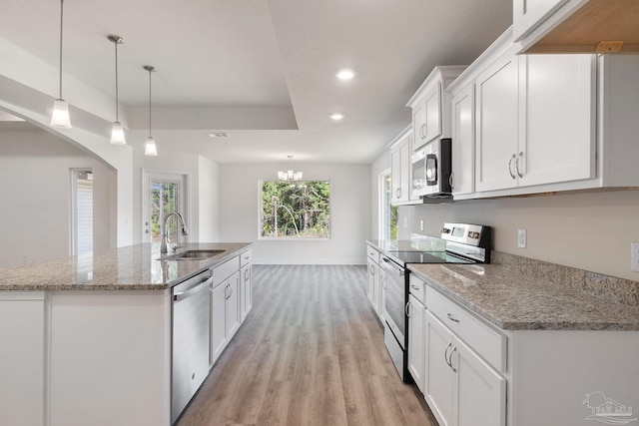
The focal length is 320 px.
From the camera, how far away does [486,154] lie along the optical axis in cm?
178

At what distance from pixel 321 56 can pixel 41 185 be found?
5.77 meters

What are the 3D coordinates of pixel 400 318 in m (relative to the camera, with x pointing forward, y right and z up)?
(2.38, 0.61, -0.79)

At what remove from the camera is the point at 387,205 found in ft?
21.0

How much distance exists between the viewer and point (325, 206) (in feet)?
25.2

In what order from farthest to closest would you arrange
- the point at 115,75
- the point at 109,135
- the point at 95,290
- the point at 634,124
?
1. the point at 109,135
2. the point at 115,75
3. the point at 95,290
4. the point at 634,124

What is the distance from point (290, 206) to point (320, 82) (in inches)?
203

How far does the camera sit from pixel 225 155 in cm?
634

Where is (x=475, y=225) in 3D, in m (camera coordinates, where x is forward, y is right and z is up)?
(2.43, 1.19, -0.10)

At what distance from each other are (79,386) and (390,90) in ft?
10.1

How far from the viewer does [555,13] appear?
86 cm

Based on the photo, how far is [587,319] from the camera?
3.57ft

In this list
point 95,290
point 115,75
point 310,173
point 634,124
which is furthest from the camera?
point 310,173

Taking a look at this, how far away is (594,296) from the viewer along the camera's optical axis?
1389mm

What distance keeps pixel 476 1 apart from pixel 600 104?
39.0 inches

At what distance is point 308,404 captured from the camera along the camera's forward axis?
2111mm

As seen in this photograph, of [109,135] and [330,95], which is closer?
[330,95]

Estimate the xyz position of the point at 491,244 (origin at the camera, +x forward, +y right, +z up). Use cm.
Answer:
(227, 123, -23)

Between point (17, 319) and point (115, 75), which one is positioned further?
point (115, 75)

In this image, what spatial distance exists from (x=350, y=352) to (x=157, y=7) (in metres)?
3.14

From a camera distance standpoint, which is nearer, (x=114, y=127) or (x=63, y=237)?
(x=114, y=127)

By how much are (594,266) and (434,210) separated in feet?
7.00

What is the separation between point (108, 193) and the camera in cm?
554
